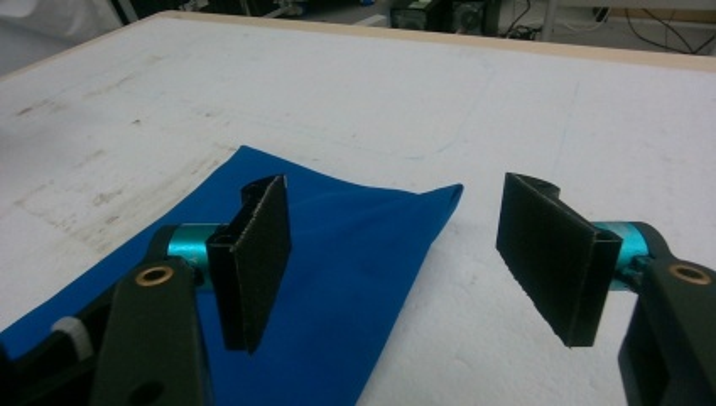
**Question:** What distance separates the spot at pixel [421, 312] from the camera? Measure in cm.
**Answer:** 18.0 cm

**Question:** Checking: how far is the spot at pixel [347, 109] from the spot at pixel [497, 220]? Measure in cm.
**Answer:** 17.3 cm

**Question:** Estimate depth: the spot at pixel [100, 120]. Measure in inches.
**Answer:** 14.7 in

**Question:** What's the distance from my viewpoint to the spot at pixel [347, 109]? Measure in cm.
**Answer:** 32.8 cm

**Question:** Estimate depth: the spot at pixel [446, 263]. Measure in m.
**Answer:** 0.198 m

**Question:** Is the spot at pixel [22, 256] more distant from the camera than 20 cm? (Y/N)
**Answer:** Y

